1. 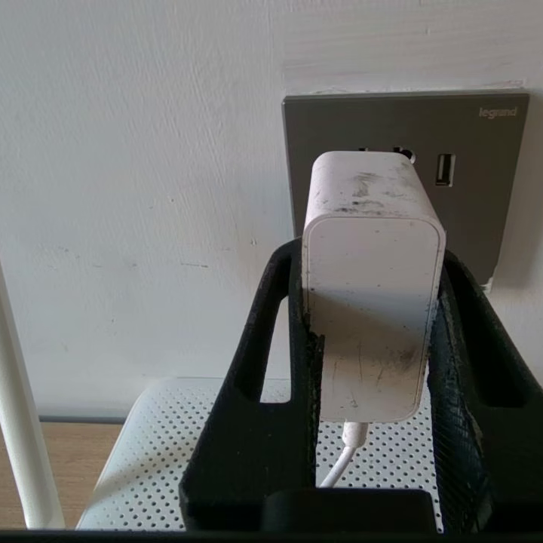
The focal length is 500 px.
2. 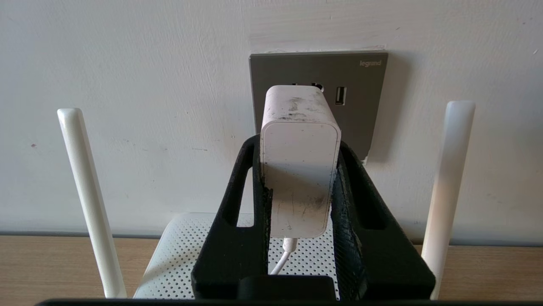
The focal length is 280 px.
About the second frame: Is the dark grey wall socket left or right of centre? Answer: right
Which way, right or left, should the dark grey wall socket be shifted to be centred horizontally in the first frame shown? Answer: left
